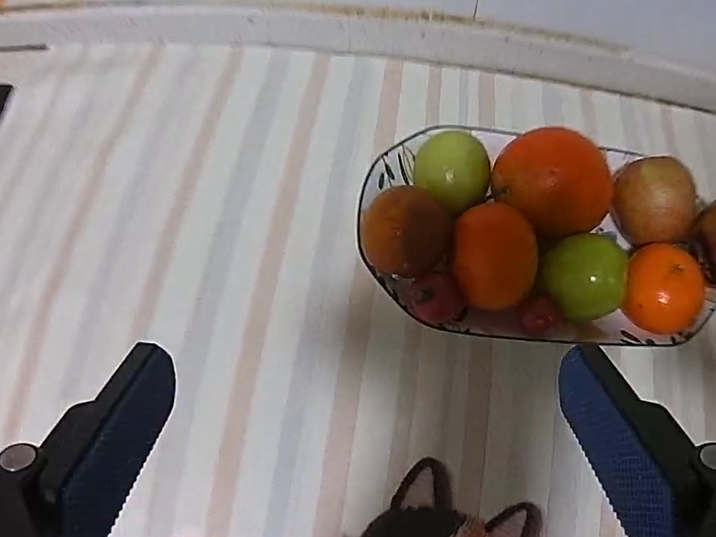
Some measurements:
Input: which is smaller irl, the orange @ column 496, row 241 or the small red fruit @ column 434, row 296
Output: the small red fruit
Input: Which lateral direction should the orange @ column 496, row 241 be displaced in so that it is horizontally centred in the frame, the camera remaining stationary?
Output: left
